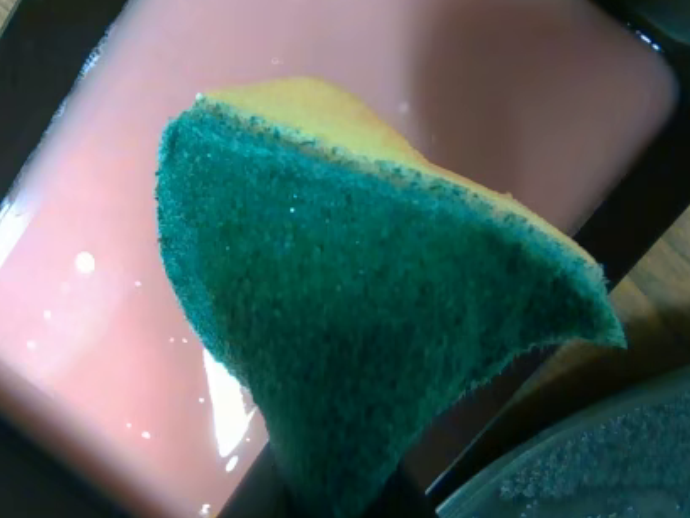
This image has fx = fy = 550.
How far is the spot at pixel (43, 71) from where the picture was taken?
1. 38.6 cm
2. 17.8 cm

2

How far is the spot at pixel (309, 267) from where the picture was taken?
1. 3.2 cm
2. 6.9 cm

2

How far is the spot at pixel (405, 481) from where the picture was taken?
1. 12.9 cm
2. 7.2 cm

2

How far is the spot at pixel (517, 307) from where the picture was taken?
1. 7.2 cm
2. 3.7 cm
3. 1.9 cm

1

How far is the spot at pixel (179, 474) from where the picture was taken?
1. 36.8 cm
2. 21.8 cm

2

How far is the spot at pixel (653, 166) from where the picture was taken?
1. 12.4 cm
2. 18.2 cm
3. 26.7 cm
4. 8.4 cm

2

